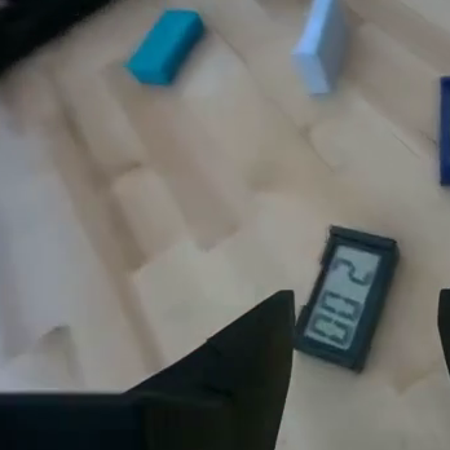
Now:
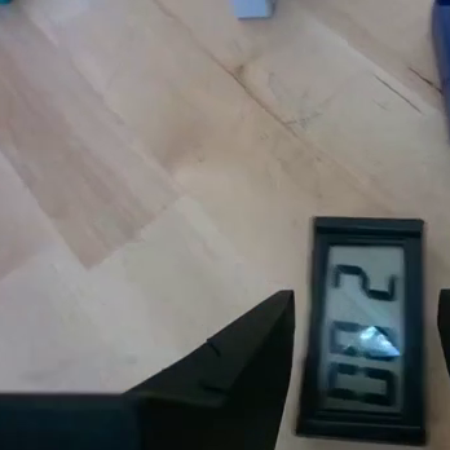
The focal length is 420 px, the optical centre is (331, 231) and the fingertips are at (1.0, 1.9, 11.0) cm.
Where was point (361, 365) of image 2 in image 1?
[335, 318]
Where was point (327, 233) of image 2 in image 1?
[338, 237]
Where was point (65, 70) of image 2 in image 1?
[200, 129]
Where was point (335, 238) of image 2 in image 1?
[342, 241]
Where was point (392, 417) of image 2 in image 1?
[340, 351]
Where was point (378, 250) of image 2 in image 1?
[365, 253]
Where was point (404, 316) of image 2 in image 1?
[367, 296]
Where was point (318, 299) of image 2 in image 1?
[322, 274]
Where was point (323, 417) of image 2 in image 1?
[306, 342]
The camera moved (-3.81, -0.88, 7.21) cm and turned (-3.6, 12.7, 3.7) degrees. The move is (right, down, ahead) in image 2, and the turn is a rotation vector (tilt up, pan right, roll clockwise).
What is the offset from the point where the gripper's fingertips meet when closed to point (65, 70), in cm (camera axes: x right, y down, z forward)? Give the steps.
Same point in image 1: (200, 129)
Lens distortion: small
With the camera's turn undone = (200, 129) rotated by (3.6, -12.7, -3.7) degrees = (76, 101)
Disparity in y = 101 − 70 = 31 px
Pixels from centre = 101 − 231 = -130 px
Depth = (focal length × move down − pixels from centre × move ahead) / disparity = (420 × (-0.88) − (-130) × 7.21) / 31 = (-369.6 − (-937.3)) / 31 = 567.7 / 31 = 18.3 cm
Right of the camera = (x − centre x) × depth / focal length = (65 − 331) × 18.3 / 420 = -11.6 cm
Down from the camera = (y − centre y) × depth / focal length = (70 − 231) × 18.3 / 420 = -7.0 cm
Offset = (right, down, depth) − fingertips = (-11.6, -7.0, 18.3) − (1.0, 1.9, 11.0) = (-12.6, -8.9, 7.3) cm
Between the fingers? no
